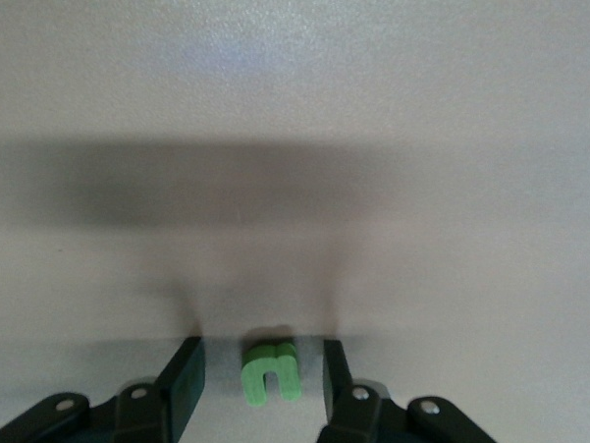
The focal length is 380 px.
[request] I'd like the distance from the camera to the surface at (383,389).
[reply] About 16.5 cm
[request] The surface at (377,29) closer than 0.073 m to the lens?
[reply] No
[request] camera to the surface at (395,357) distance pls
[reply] About 16.4 cm
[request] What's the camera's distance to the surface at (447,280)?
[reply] About 15.3 cm
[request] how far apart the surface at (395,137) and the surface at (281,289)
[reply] About 7.1 cm
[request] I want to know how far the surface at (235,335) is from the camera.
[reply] About 15.4 cm
